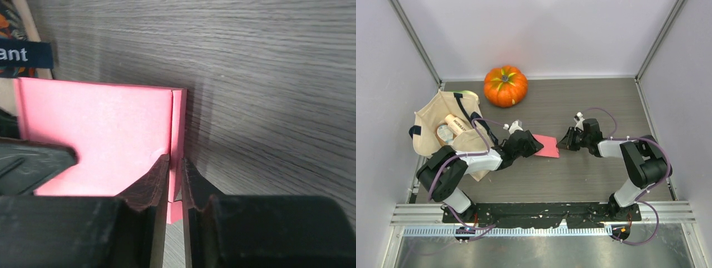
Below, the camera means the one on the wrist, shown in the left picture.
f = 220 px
How far is the box near [100, 125] from where the picture was taken (mm)?
Answer: 159 mm from the camera.
Quick check: how far is the box near [100, 125] from the point at [290, 100] (mm)?
Answer: ~124 mm
Calculate the distance from the point at [44, 158] to the point at [294, 64]. In mm, please.
Answer: roughly 178 mm
i need the depth for the point at [299, 61]
In mm, please.
Answer: I'd estimate 105 mm.
How far does the camera sit from the point at [290, 100] (mm)?
Answer: It's roughly 111 mm from the lens.
how far the point at [139, 77] from the point at [299, 61]
In mm, please.
Answer: I get 131 mm.
